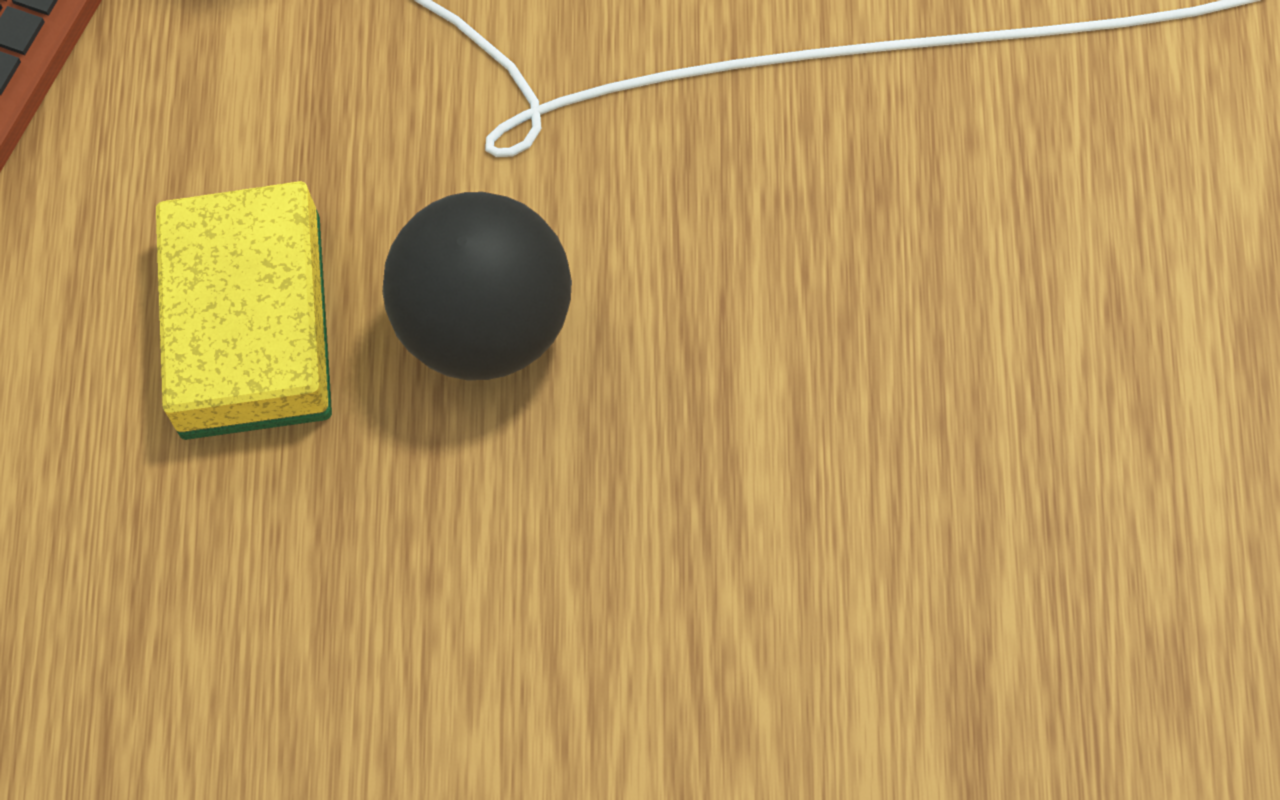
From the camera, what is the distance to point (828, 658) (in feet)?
3.331

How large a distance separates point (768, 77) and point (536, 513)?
0.634ft

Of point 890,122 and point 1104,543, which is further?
point 890,122

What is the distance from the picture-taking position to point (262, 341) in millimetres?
1062

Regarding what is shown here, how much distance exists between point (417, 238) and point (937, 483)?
199 millimetres

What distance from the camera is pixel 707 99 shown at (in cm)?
111.5

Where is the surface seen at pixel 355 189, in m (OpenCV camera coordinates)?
(-0.106, -0.079, 1.115)

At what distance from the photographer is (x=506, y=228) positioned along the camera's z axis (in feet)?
3.375

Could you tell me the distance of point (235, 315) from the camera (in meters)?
1.068

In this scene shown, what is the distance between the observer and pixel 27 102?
113.5 cm

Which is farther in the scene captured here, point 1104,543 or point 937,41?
point 937,41

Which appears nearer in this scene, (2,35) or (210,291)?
(210,291)

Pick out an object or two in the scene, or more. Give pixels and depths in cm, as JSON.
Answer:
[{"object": "ball", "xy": [477, 286], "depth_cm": 102.0}]

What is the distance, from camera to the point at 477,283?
1.020 metres

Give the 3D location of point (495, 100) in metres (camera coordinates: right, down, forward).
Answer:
(-0.054, -0.113, 1.125)

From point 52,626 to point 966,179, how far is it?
365mm

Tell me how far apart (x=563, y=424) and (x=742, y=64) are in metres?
0.158

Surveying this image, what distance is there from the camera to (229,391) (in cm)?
105.5
